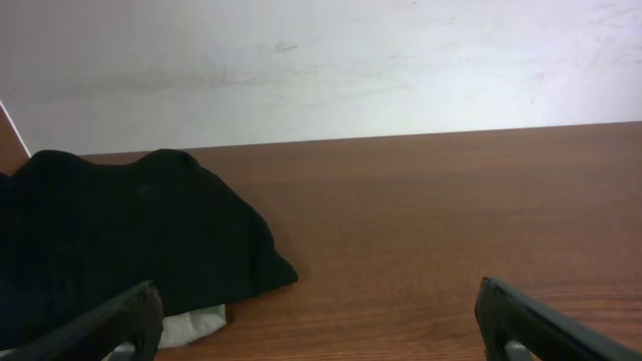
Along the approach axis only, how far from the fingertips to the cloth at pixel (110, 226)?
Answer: ~16.5 cm.
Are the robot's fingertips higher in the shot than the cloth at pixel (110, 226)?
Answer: No.
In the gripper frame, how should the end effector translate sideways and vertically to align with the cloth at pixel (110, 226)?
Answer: Left 18.5 cm and down 8.8 cm.
